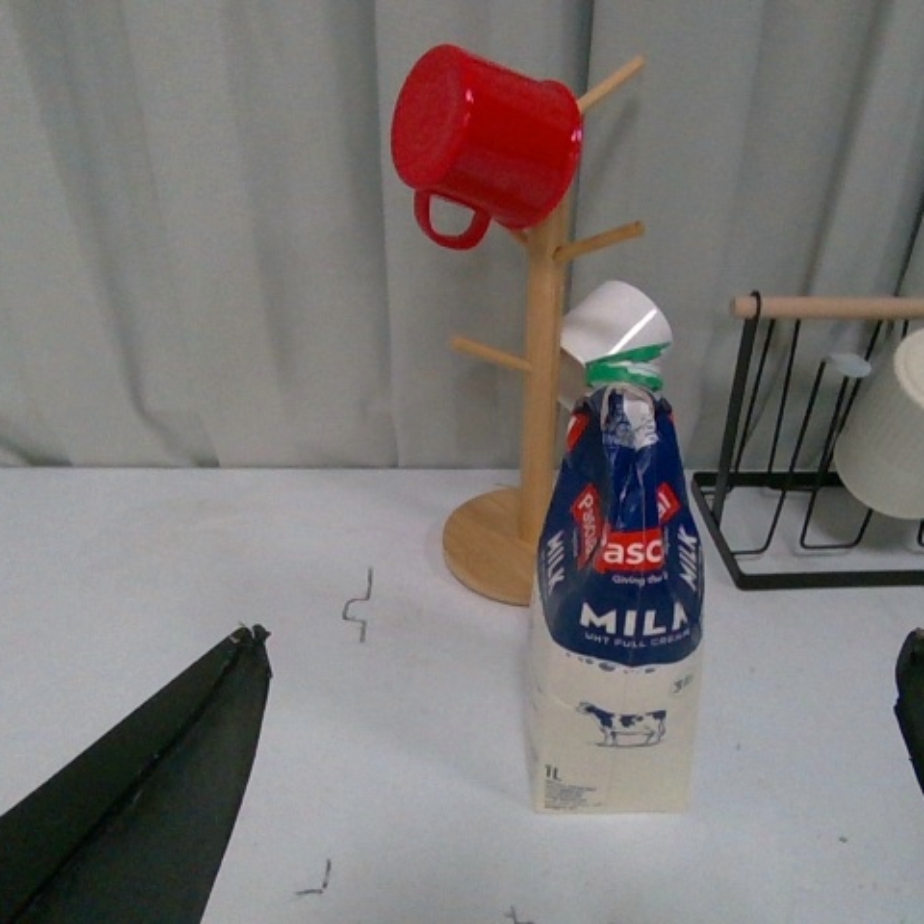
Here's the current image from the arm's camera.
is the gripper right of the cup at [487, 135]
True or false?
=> true
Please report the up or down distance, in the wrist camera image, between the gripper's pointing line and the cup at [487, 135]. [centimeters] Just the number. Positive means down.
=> -2.9
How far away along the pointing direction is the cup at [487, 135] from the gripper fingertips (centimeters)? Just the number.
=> 29.8
